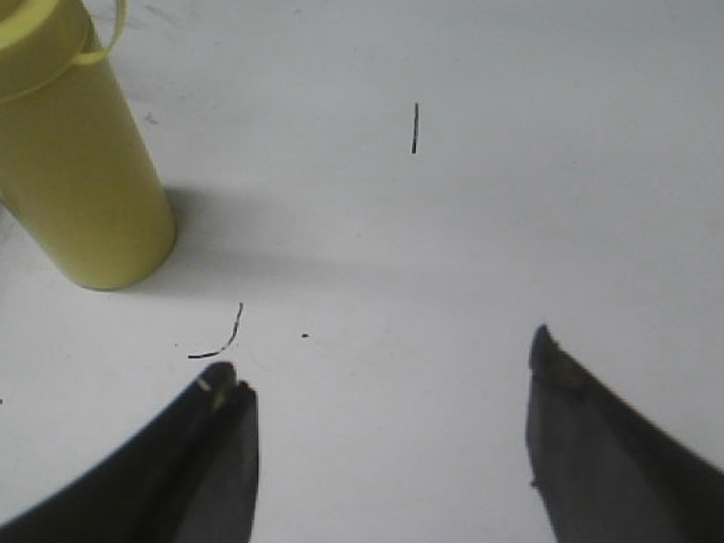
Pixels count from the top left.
**Question:** How far is the bottle from my fingertips? Tell me briefly.
**Answer:** The Euclidean distance from the gripper fingertips to the bottle is 17.3 cm.

